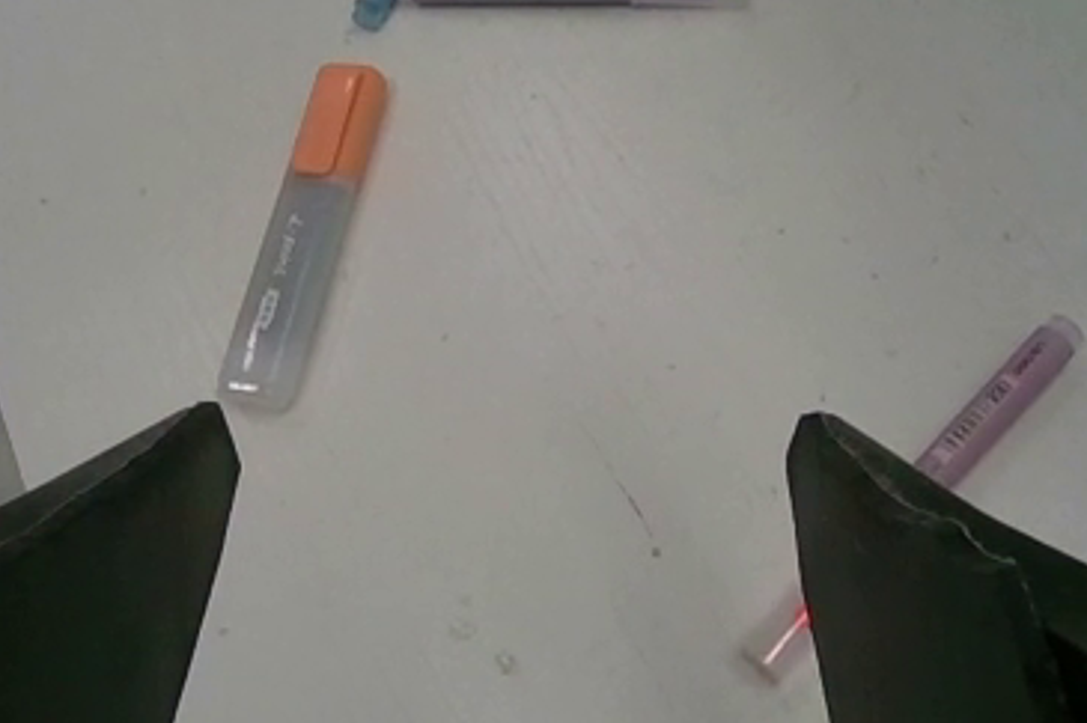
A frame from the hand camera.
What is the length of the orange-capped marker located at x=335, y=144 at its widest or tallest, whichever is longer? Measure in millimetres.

It measures roughly 115 mm.

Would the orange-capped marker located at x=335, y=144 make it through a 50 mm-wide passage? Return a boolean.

true

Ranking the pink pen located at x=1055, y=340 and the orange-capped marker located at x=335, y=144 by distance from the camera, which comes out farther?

The orange-capped marker is more distant.

